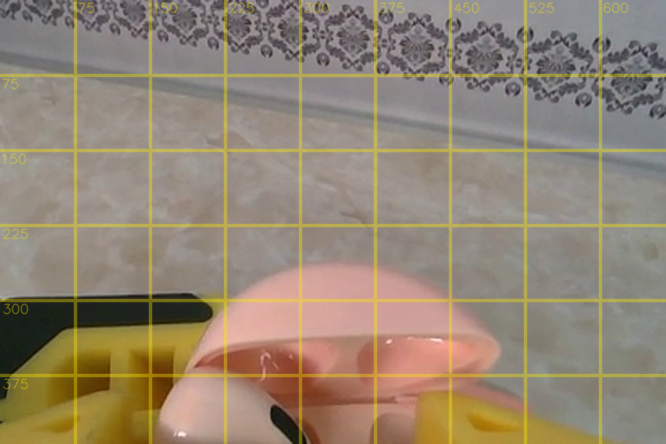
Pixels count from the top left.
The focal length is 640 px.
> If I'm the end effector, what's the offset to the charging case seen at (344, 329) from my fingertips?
0.4 inches to the right, then 0.7 inches up, then 0.0 inches back
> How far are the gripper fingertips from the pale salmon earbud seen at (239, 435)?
approx. 0.6 inches
